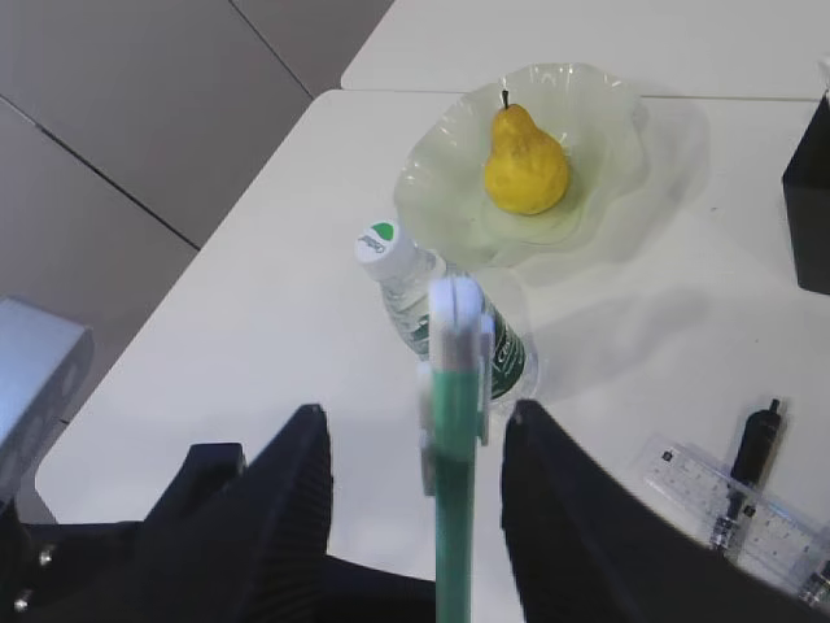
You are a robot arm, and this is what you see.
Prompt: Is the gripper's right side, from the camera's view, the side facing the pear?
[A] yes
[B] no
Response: A

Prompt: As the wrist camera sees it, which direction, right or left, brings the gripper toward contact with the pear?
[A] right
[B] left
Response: A

